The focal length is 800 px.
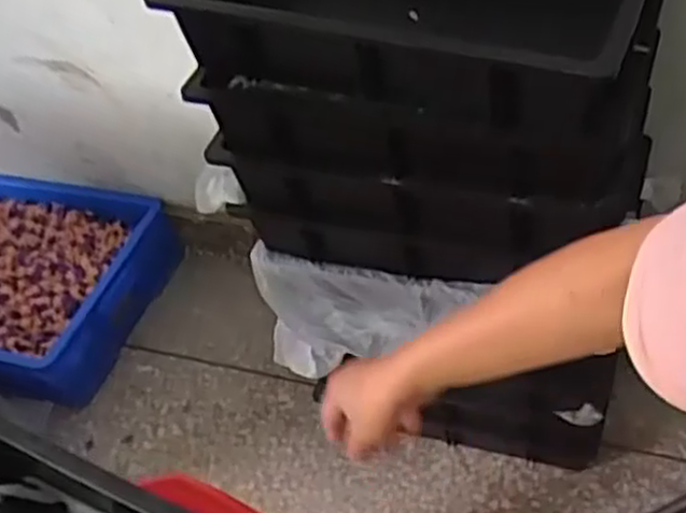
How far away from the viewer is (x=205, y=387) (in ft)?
4.551

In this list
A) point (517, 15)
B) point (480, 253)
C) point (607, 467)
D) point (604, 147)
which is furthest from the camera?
point (607, 467)

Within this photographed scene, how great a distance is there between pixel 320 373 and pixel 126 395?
0.462 meters

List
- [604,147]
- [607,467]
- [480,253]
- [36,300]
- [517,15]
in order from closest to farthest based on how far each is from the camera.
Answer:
[604,147]
[480,253]
[517,15]
[607,467]
[36,300]

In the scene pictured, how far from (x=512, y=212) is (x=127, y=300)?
92.9cm

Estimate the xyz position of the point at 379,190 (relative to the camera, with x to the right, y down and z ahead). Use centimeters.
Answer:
(3.9, -6.6, 81.7)

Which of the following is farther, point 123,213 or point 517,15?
point 123,213

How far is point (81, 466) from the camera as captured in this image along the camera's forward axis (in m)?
0.680

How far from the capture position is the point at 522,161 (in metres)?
0.722

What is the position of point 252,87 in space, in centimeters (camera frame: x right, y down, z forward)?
(-8.8, -16.8, 83.2)

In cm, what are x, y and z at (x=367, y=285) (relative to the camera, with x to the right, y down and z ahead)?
(3.2, 3.5, 95.3)

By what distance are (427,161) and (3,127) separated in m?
1.048

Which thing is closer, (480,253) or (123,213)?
(480,253)

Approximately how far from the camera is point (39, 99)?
1454 millimetres

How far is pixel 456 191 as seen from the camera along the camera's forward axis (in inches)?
30.30

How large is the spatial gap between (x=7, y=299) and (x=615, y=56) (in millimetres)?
1192

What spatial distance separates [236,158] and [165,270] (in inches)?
28.04

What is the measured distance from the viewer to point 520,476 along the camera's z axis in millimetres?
1159

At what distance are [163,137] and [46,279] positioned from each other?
33.9 cm

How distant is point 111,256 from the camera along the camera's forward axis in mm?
1507

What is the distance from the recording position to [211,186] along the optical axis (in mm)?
952

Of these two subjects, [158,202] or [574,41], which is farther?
[158,202]

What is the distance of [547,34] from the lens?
94.4cm
